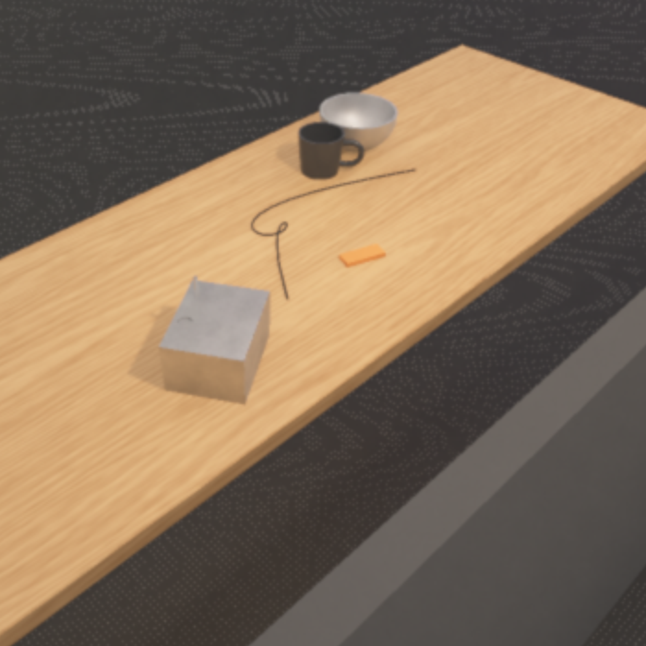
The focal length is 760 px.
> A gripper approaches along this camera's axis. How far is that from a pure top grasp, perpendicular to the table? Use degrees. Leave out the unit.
48
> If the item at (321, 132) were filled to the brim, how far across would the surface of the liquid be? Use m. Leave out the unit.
0.07
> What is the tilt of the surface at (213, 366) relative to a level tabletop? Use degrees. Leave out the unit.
89
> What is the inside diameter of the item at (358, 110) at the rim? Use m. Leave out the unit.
0.12
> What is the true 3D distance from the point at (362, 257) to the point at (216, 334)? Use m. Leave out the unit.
0.30
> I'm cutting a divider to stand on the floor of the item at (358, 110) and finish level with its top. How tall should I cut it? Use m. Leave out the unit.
0.06
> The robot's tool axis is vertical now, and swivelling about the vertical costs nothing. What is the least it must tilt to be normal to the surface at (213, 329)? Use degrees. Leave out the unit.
0
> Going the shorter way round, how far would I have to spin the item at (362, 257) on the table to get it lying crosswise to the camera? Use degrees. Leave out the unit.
28
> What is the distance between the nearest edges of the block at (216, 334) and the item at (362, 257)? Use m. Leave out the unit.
0.17
